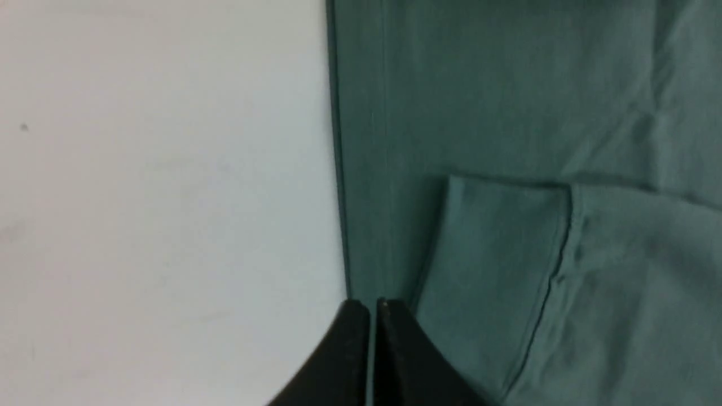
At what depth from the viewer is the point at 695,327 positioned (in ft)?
0.852

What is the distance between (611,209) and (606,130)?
0.038 meters

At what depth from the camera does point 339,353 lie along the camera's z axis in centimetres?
8.9

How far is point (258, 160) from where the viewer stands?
23.9cm

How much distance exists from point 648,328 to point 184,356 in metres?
0.234

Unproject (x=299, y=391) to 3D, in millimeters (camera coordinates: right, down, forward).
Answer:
(-10, 28, 77)

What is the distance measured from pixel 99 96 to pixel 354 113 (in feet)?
0.388

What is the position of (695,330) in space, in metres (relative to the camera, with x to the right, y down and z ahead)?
(0.169, 0.062, 0.260)

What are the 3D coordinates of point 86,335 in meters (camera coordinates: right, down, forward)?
(-0.136, 0.062, 0.252)

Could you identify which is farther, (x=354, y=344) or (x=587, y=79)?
(x=587, y=79)

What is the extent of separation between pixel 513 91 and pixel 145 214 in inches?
7.26

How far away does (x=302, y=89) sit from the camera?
23.4 cm

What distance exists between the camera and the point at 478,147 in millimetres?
246

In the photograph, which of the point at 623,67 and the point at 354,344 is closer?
the point at 354,344

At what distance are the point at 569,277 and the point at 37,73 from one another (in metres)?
0.273

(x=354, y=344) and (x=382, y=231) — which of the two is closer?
(x=354, y=344)

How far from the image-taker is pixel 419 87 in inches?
9.45

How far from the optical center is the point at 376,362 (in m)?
0.107

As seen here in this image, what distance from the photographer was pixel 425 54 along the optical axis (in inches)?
9.37

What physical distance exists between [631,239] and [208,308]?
0.694 ft

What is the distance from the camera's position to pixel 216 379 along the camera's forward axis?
253 millimetres
